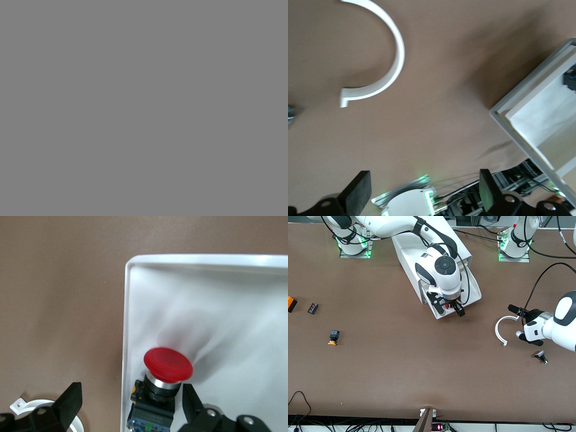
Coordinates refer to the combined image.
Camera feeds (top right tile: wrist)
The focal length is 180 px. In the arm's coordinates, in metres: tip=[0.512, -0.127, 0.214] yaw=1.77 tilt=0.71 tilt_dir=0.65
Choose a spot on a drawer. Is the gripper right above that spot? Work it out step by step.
Drawer: at (532, 126)
Going straight down, the gripper lands at: (386, 63)
Offset right in the image ≈ 0.282 m
Offset up in the image ≈ -0.167 m
Image right, in the arm's axes = (cos(yaw), sin(yaw)) = (cos(1.77), sin(1.77)) = (-0.198, 0.980)
Image up, in the arm's axes = (-sin(yaw), cos(yaw)) = (-0.980, -0.198)
Move = offset right × image right + offset up × image up = 0.282 × (-0.198, 0.980) + (-0.167) × (-0.980, -0.198) = (0.108, 0.309) m
Target = tip + move = (0.512, -0.127) + (0.108, 0.309) = (0.620, 0.182) m
Length of the move = √(0.108² + 0.309²) = 0.327 m
Lined up (within 0.02 m)? 0.327 ≥ 0.02, so no
